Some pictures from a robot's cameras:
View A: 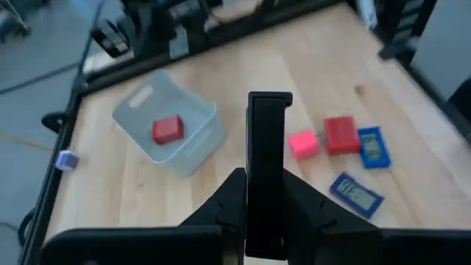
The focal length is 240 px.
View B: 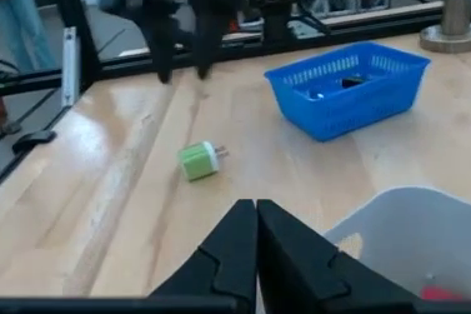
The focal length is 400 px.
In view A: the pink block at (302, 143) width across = 1.7 inches
